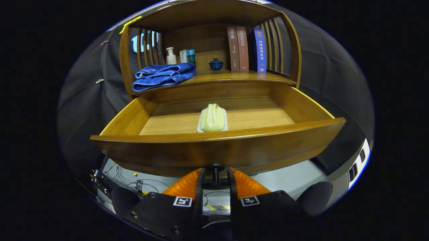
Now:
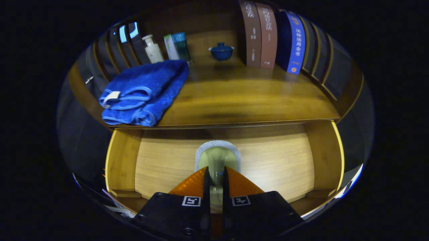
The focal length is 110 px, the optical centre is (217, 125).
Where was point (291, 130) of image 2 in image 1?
[268, 106]
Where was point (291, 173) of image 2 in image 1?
hidden
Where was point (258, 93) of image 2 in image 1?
[236, 76]
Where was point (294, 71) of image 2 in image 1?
[262, 71]
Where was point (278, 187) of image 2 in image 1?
hidden
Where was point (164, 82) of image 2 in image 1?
[186, 68]
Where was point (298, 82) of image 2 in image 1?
[266, 74]
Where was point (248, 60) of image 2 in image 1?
[232, 67]
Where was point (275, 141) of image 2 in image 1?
[257, 111]
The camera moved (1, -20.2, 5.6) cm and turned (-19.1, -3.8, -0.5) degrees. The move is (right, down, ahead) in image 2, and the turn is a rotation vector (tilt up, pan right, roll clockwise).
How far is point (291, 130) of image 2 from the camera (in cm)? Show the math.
Match in image 1: (268, 106)
Lens distortion: too large to triangulate
Depth by eye ~ 24.3 cm
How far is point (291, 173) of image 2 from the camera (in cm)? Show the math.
Match in image 1: hidden, so can't triangulate
Depth by eye ~ 19.1 cm
